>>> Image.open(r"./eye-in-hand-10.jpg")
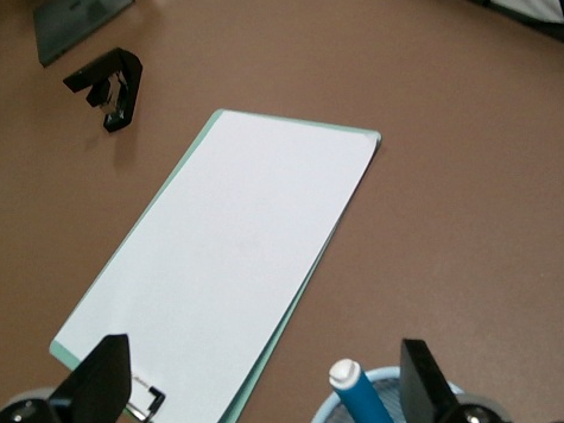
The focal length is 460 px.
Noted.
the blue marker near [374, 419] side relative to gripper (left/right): right
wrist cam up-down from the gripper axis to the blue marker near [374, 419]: down 0.044m
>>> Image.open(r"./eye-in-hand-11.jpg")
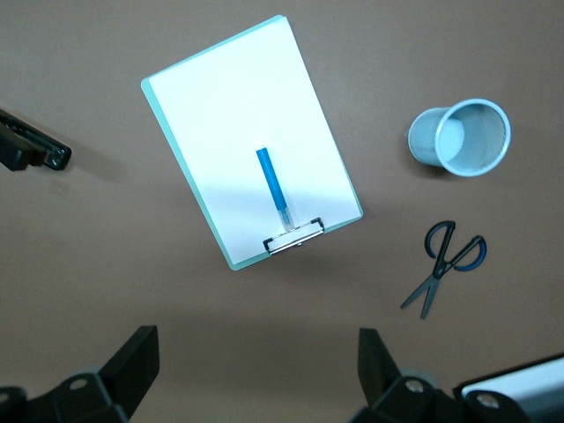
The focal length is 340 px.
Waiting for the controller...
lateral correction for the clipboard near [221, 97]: left
